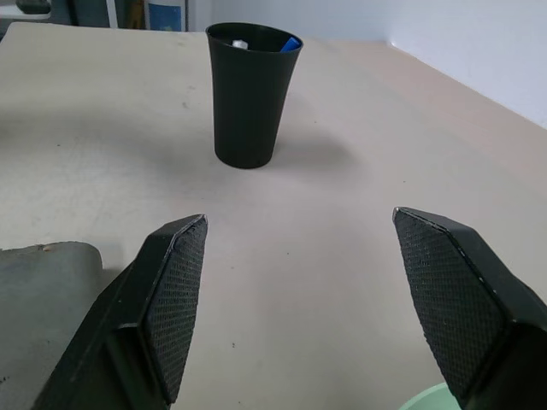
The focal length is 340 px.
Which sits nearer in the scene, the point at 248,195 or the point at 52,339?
the point at 52,339

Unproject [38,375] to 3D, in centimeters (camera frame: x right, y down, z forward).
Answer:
(-8.6, 6.4, 12.5)

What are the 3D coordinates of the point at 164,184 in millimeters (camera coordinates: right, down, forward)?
(-84, -16, 273)

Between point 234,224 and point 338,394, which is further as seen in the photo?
point 234,224

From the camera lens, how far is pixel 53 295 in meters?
0.15

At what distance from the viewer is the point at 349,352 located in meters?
0.18

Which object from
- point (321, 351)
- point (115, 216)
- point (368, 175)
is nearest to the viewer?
point (321, 351)

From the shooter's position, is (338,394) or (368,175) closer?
(338,394)

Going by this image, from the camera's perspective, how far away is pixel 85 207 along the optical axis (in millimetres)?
245

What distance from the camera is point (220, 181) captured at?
28.6 cm

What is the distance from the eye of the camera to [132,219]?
0.792ft

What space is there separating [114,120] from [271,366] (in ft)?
0.94

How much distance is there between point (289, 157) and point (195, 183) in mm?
98

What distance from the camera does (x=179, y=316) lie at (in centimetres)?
7.6

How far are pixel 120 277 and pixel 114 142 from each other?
278 millimetres

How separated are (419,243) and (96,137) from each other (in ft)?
1.02

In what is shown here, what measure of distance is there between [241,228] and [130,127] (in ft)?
0.57

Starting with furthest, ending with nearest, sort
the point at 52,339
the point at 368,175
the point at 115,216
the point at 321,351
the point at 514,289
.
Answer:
the point at 368,175 > the point at 115,216 > the point at 321,351 > the point at 52,339 > the point at 514,289

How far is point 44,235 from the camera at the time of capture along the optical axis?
0.22 meters

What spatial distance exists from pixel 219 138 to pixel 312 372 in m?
0.20

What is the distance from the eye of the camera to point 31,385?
0.398 ft

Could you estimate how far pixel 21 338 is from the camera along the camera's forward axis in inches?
5.36

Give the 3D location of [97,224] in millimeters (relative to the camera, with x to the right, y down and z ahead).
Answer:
(-119, 14, 233)
